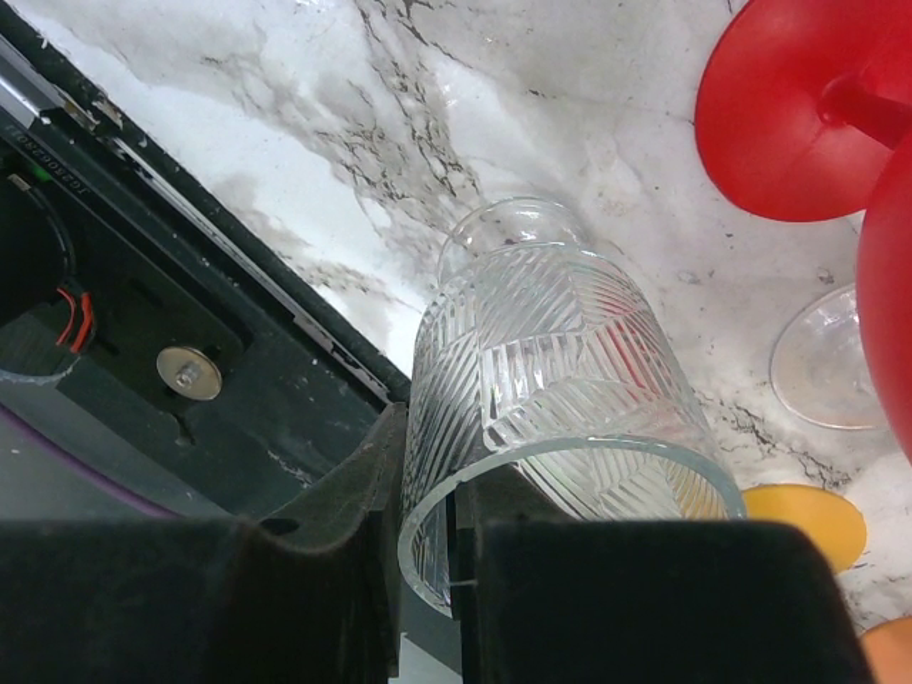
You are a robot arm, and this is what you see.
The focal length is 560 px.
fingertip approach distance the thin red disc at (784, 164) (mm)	68
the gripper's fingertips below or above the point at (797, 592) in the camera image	above
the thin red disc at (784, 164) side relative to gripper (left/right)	right
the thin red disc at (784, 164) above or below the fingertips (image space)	above
